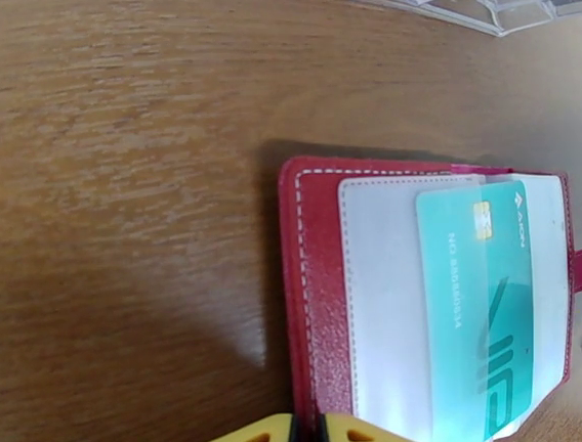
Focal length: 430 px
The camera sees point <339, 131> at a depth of 4 inches.
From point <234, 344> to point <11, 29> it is 3 inches.
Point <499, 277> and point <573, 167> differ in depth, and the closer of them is point <499, 277>.
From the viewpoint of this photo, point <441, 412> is 4 inches away.
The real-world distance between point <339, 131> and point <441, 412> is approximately 3 inches.
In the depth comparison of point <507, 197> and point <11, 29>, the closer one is point <11, 29>.
